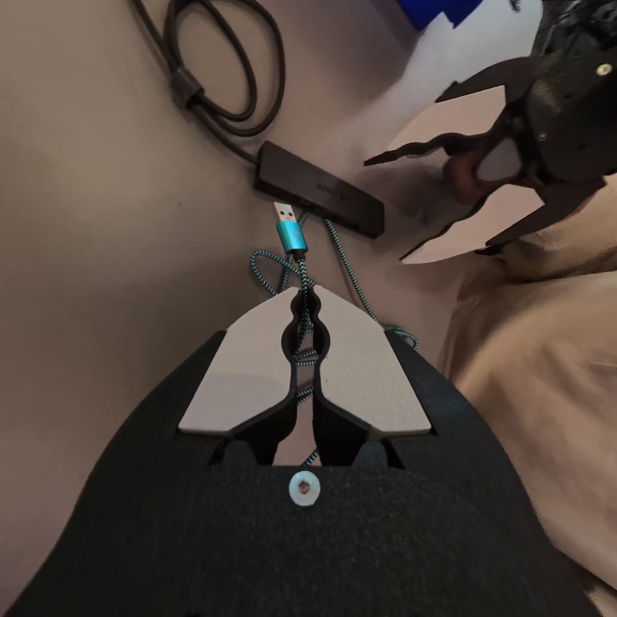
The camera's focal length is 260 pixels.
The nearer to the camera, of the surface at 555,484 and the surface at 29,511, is the surface at 29,511.
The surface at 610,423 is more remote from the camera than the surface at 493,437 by 18 centimeters.
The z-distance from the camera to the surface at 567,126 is 16 centimeters.
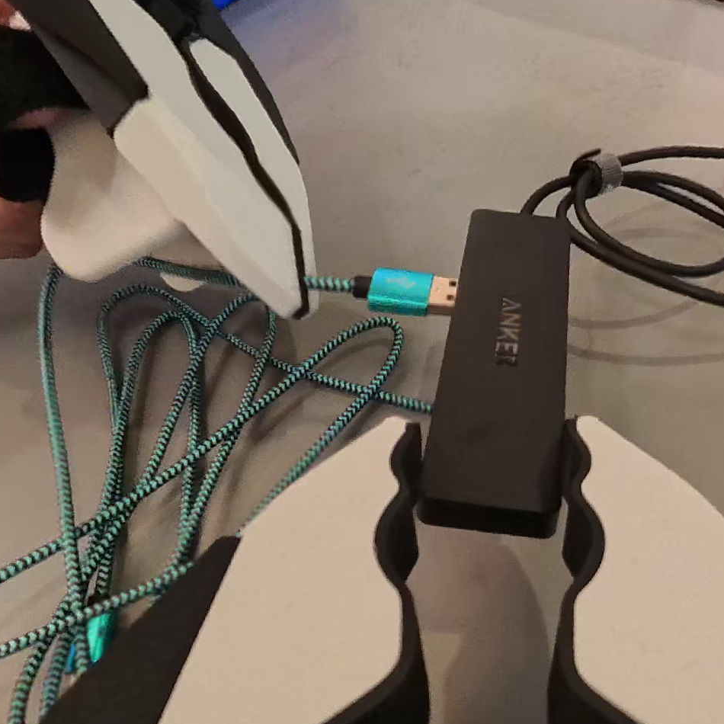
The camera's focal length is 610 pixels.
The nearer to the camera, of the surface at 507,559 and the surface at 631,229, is the surface at 507,559.
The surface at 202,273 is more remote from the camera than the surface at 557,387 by 8 centimeters.
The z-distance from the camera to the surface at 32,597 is 21 centimeters.
